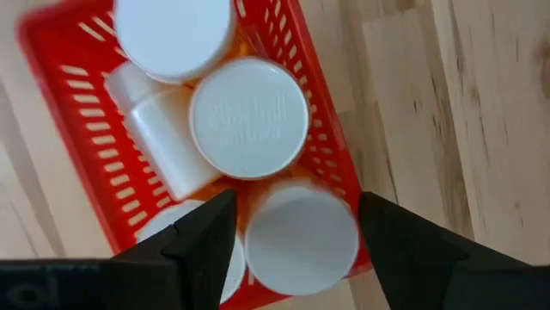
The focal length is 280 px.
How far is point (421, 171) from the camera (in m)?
0.176
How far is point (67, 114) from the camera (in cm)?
11.8
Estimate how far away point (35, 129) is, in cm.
17.5
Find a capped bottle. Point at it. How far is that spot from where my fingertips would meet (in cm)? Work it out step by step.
Where the fingertips would meet: at (302, 206), depth ≈ 11.0 cm
Capped bottle: at (300, 238), depth ≈ 11.0 cm
Forward = object depth - fingertip depth = 11.0 - 11.0 = 0.0 cm
Right of the fingertips ≈ -0.1 cm
Down from the fingertips ≈ 1.3 cm
Distance = sqrt(forward^2 + right^2 + down^2) = sqrt(0.0^2 + (-0.1)^2 + 1.3^2) = 1.3 cm
